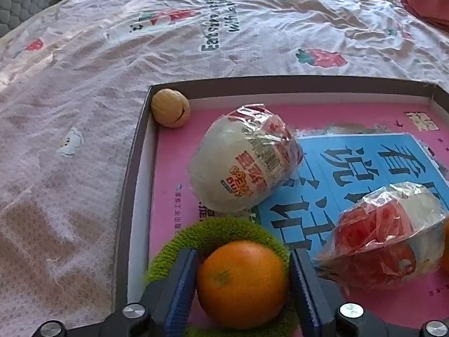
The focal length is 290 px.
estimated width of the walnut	3.3 cm
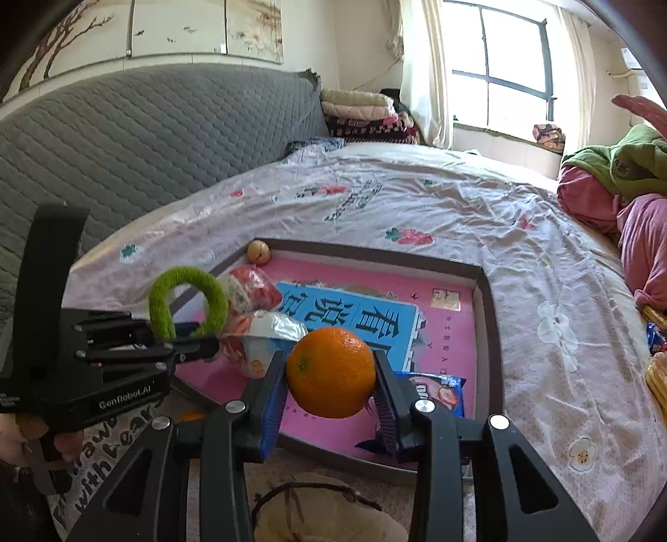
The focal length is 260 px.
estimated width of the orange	3.7 cm
